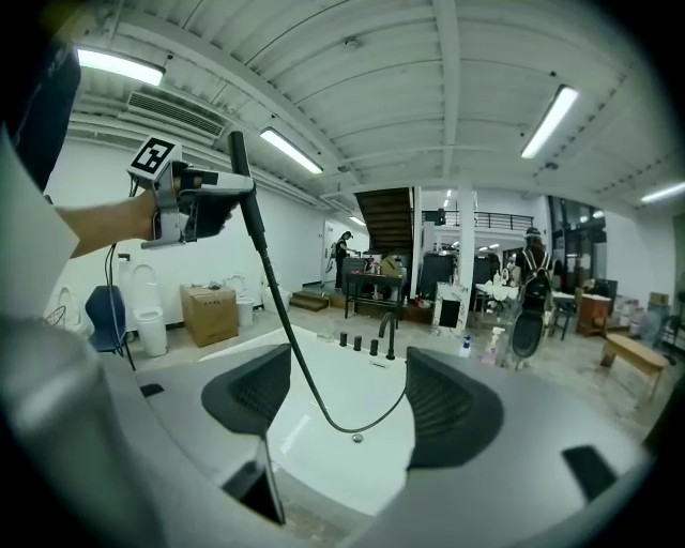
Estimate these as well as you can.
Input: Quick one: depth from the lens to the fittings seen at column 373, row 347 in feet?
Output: approximately 2.8 ft
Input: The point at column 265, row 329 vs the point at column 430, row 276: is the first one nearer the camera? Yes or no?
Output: yes
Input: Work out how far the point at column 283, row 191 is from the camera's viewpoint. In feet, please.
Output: approximately 10.3 ft
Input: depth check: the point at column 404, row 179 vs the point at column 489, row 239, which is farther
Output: the point at column 489, row 239
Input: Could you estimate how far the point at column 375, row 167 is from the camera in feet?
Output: approximately 8.9 ft
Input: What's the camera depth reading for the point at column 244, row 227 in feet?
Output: approximately 8.6 ft
